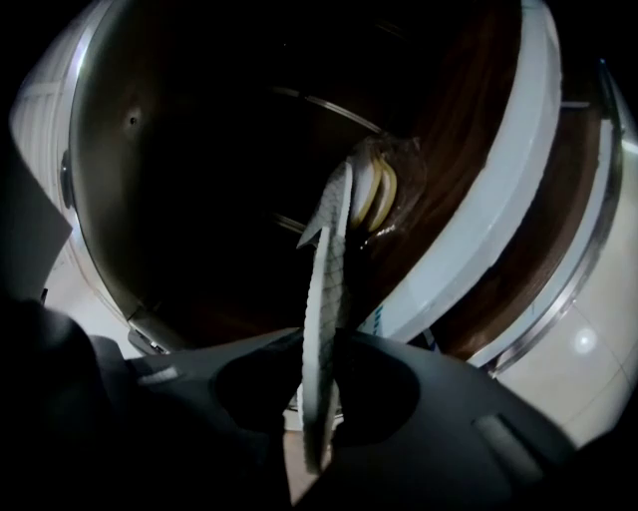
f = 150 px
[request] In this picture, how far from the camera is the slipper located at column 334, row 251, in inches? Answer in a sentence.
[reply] The distance between the camera and the slipper located at column 334, row 251 comes out to 4.5 inches.
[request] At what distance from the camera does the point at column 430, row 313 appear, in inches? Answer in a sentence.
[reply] The point at column 430, row 313 has a depth from the camera of 2.6 inches.
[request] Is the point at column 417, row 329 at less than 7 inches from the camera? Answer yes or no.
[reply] yes
